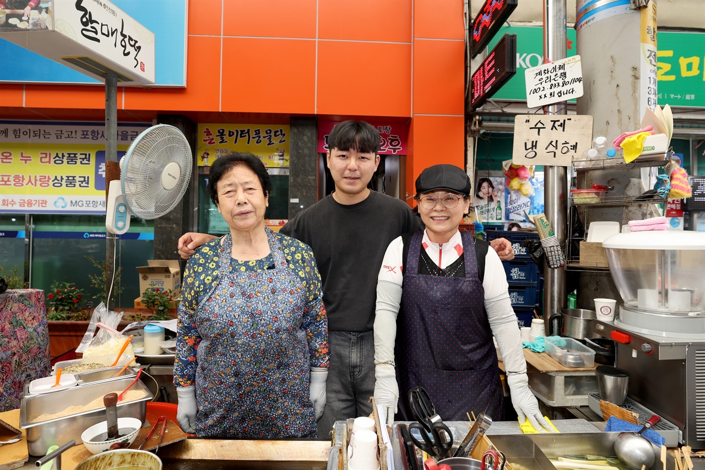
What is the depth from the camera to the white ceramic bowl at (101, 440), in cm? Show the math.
Edges: (83, 443), (141, 424)
Actual size across the line of sight ~ 20.2 cm
Size in the image = sqrt((141 - 83)**2 + (443 - 424)**2) = 61 px
Focal length ~ 400 px
Distance = focal length * actual size / size in the image = 400 * 20.2 / 61 = 132.5 cm
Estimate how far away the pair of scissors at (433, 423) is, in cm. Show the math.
Edges: (408, 392), (448, 456)
Actual size across the line of sight ~ 22.9 cm
Size in the image = sqrt((448 - 408)**2 + (456 - 392)**2) = 75 px
Distance = focal length * actual size / size in the image = 400 * 22.9 / 75 = 122.1 cm
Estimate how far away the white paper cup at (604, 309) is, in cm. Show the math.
Edges: (605, 298), (605, 321)
Actual size across the line of sight ~ 15.1 cm
Size in the image = 321 - 298 = 23 px
Distance = focal length * actual size / size in the image = 400 * 15.1 / 23 = 262.6 cm
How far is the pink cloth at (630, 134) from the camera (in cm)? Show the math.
Edges: (612, 144), (652, 125)
Actual size across the line of sight ~ 27.2 cm
Size in the image = sqrt((652 - 612)**2 + (144 - 125)**2) = 44 px
Distance = focal length * actual size / size in the image = 400 * 27.2 / 44 = 247.3 cm
